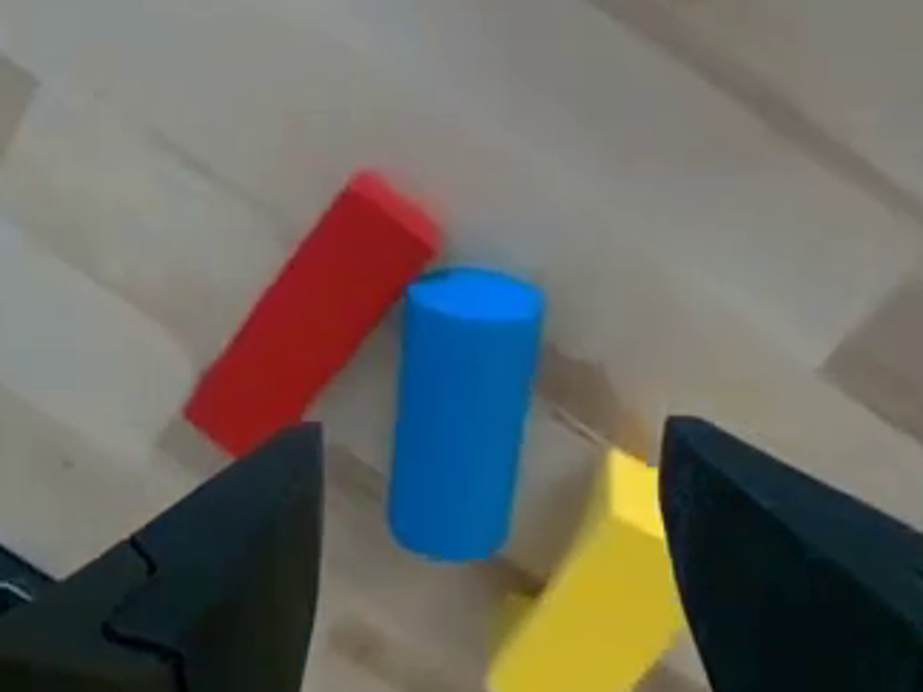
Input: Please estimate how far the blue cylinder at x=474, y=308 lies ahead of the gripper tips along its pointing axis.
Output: 87mm
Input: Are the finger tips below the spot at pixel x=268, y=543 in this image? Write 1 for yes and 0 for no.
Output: 0
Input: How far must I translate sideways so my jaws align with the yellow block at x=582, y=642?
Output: 29mm right
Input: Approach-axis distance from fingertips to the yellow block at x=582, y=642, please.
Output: 77mm
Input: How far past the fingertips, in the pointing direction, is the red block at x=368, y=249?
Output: 101mm
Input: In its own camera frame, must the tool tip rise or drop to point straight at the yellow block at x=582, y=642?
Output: down
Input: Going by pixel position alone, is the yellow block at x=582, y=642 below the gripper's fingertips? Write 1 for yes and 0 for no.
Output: 1
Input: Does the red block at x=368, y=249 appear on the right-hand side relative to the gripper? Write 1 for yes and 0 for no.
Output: 0
